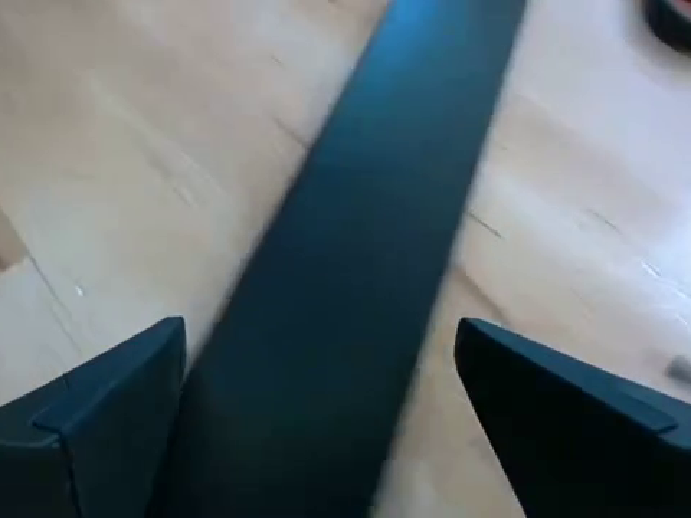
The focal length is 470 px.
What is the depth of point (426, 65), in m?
0.17
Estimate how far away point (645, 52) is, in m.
0.18
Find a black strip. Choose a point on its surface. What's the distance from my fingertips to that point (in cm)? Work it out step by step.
Where the fingertips would meet: at (326, 340), depth ≈ 10.9 cm
Black strip: at (303, 373), depth ≈ 11.5 cm
Forward = object depth - fingertip depth = 11.5 - 10.9 = 0.6 cm
Right of the fingertips ≈ -0.5 cm
Down from the fingertips ≈ 0.9 cm
Straight-line distance = √(forward² + right² + down²) = √(0.6² + (-0.5)² + 0.9²) = 1.2 cm
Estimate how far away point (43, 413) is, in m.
0.06
